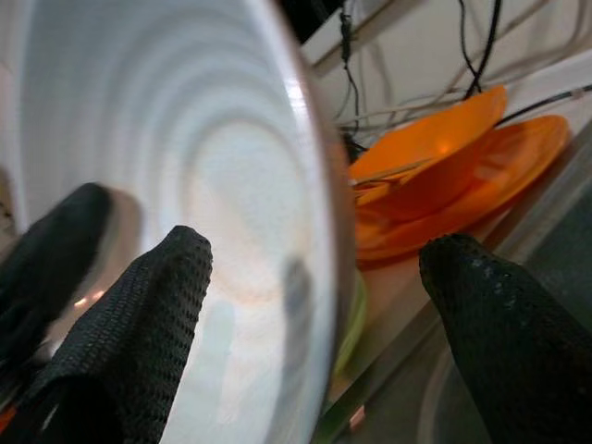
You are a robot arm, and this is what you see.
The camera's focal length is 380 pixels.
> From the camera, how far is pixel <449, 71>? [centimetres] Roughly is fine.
48
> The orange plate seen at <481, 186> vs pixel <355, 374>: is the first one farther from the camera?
Yes
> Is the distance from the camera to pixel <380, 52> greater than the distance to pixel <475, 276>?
Yes
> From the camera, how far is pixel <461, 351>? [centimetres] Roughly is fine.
8
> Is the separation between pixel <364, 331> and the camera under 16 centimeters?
No
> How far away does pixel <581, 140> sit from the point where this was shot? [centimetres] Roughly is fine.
30
